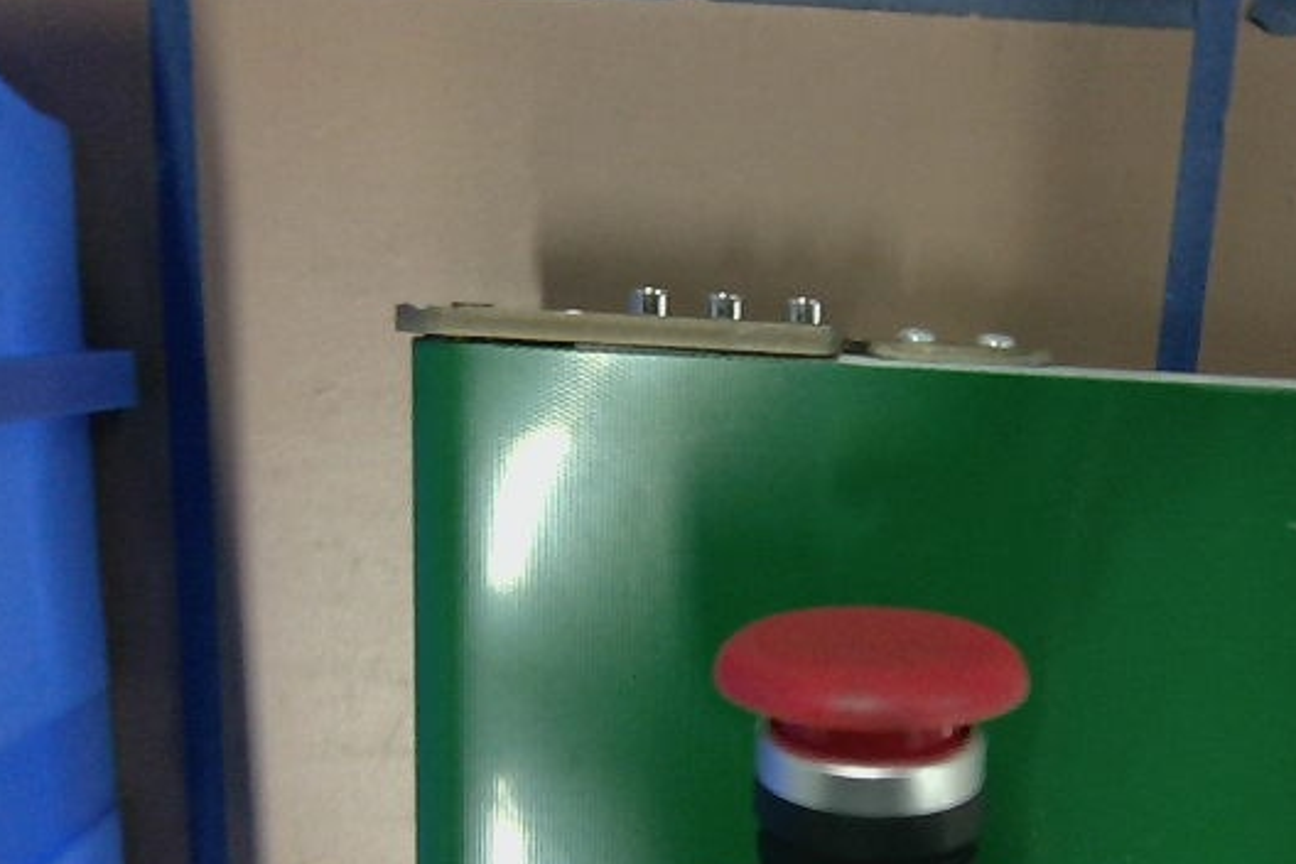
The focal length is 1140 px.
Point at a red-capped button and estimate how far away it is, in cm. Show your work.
Position in the image: (897, 673)
Edge pixels: (717, 682), (1029, 682)
Span in pixels = 1029 - 717 = 312 px
Physical span ≈ 3.7 cm
Depth = focal length * physical span / span in pixels = 1140 * 3.7 / 312 = 13.5 cm
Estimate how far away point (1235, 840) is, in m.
0.227
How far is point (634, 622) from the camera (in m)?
0.218
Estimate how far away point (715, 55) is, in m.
0.263
